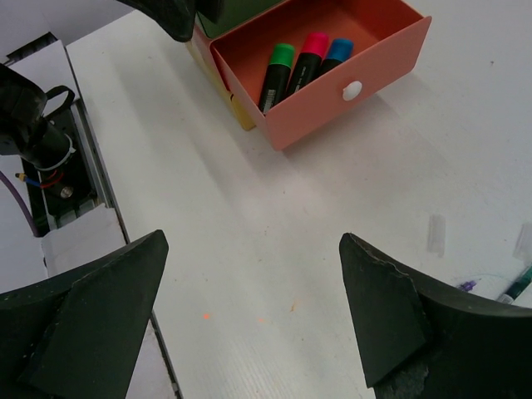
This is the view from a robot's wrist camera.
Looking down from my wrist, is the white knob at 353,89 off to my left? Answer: no
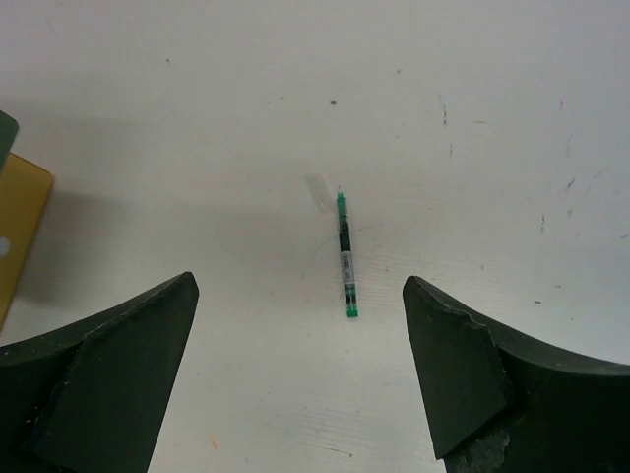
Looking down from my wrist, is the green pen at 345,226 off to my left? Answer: no
